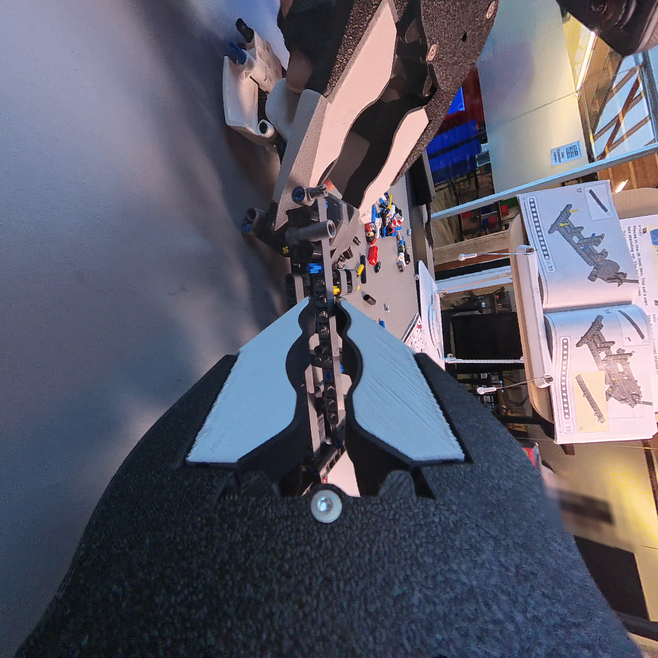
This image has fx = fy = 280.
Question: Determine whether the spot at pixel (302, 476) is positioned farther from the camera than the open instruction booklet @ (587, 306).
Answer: no

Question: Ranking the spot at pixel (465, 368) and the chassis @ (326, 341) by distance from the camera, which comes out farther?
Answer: the spot at pixel (465, 368)

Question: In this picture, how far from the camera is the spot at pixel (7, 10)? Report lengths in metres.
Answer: ~0.085 metres

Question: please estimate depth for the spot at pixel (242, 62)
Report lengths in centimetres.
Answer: ~14.4 centimetres

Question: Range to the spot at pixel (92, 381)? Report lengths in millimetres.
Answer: ~93 millimetres

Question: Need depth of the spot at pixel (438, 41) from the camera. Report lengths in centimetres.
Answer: ~13.1 centimetres

